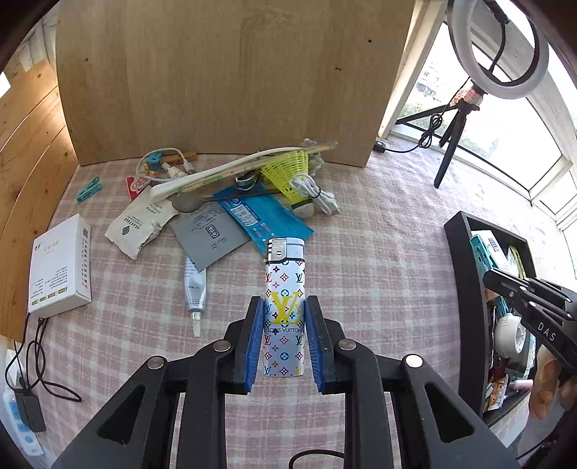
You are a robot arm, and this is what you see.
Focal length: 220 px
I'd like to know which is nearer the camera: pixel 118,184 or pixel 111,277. pixel 111,277
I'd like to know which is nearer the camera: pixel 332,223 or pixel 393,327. pixel 393,327
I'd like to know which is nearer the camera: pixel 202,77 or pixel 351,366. pixel 351,366
